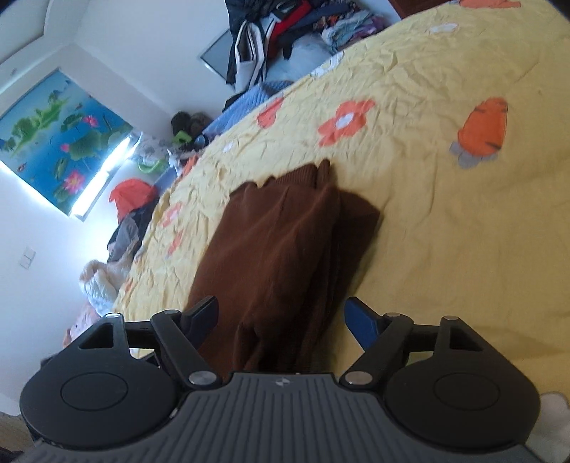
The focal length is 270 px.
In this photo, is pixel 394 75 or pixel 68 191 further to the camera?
pixel 68 191

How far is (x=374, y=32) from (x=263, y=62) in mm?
859

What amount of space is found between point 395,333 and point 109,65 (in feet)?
11.821

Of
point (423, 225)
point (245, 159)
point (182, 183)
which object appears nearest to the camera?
point (423, 225)

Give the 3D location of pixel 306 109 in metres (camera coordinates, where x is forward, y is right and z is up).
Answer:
(0.445, 0.046, 0.237)

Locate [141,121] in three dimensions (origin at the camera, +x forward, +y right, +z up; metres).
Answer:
(2.462, -1.576, 1.321)

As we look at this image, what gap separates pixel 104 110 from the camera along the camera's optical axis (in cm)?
212.2

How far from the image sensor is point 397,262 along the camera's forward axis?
0.174m

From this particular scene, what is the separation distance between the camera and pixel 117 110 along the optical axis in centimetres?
224.3

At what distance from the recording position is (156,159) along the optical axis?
2.294 metres

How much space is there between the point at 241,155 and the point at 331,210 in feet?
1.354

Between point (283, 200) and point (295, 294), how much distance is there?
132 mm

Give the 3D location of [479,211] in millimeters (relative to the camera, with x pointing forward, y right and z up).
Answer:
(142, 133, 19)

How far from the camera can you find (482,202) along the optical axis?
0.466 feet

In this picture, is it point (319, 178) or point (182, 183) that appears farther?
point (182, 183)

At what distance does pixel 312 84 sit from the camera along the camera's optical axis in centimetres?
50.6

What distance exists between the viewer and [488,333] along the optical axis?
0.104 metres

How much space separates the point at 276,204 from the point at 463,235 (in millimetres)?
193

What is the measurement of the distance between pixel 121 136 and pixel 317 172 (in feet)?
9.164

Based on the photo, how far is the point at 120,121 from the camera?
7.389 feet

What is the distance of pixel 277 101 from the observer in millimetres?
611

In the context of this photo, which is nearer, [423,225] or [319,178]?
[423,225]

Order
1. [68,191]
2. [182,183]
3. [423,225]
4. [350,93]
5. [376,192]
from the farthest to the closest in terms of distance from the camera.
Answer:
[68,191] → [182,183] → [350,93] → [376,192] → [423,225]
